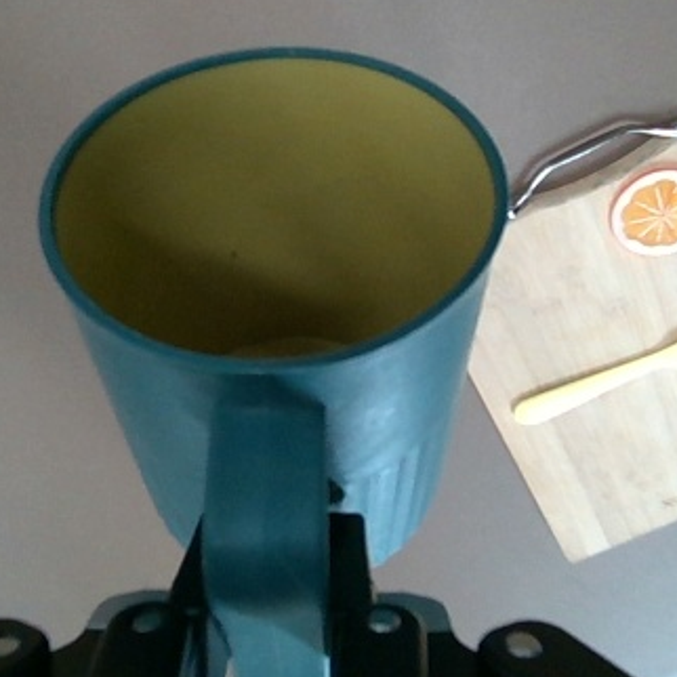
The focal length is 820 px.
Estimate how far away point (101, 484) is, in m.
0.568
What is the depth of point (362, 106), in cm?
16.8
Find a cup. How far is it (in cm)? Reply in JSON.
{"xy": [272, 221], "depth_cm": 19.1}
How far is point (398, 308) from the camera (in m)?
0.196
